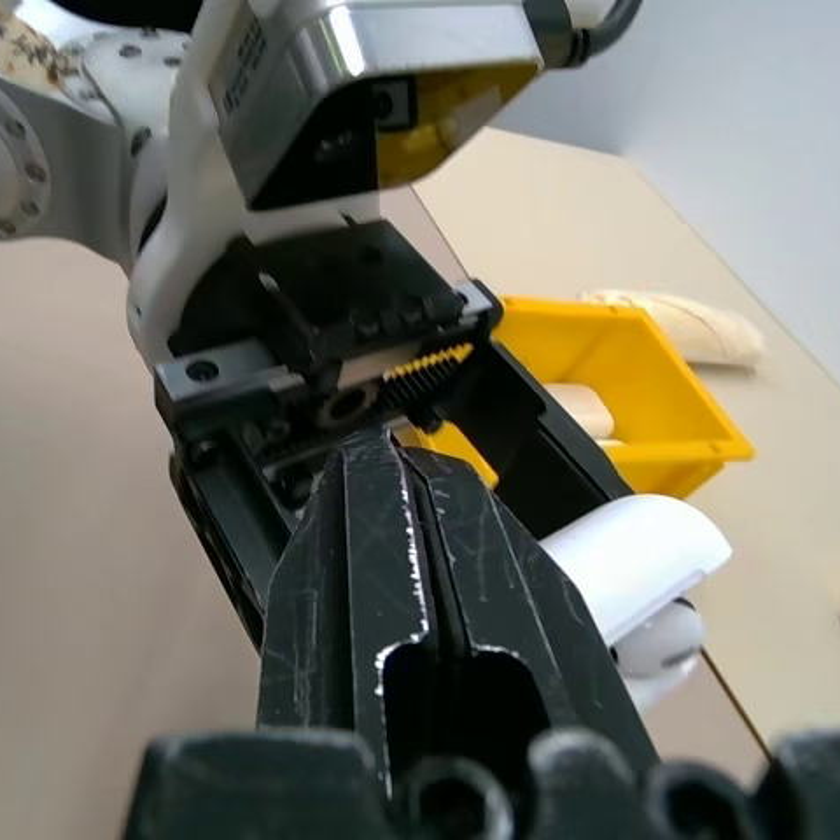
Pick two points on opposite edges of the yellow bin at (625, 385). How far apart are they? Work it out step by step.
True size ≈ 13.0 cm
Edge pixels: (549, 302), (708, 476)
Apparent size = √((708 - 549)² + (476 - 302)²) = 236 px
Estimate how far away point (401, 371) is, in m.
0.16
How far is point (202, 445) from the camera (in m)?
0.14
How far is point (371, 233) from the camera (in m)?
0.16
